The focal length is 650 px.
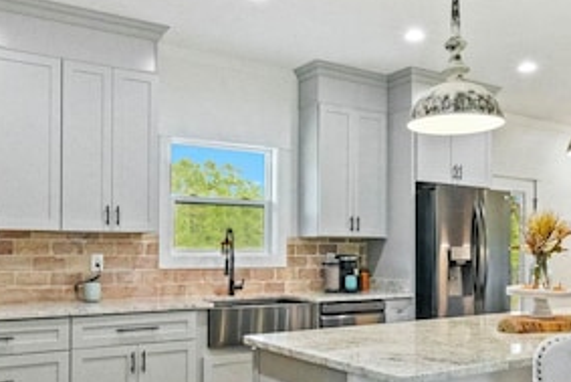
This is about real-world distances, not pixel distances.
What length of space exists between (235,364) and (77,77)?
207 centimetres

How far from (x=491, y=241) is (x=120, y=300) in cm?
304

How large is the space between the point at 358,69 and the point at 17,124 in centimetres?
263

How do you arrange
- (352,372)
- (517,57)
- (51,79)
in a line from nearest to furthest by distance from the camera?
(352,372) < (51,79) < (517,57)

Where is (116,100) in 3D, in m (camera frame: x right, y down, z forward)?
(-1.08, -0.56, 4.34)

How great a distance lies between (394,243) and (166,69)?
2.24 metres

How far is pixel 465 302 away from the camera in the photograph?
5.14 meters

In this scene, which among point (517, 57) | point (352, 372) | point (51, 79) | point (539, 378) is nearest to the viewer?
point (539, 378)

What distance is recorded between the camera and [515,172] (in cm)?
694

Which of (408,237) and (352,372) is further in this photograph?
(408,237)

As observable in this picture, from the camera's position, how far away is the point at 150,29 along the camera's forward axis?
4472mm

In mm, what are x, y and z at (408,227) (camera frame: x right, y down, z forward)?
(1012, 308, 5224)

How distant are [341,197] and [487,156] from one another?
1.46m

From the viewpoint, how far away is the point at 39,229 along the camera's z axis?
4036mm

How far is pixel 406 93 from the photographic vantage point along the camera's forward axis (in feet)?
17.6

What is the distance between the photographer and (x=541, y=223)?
9.39 feet

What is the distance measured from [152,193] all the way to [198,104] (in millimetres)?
911

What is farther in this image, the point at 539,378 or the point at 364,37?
the point at 364,37

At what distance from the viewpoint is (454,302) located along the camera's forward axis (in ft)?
16.7

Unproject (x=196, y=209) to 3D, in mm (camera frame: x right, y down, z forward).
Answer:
(-662, 156, 4968)

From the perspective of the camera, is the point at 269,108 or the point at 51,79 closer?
the point at 51,79

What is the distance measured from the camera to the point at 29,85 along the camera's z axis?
13.4 ft

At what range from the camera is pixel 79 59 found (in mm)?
4255
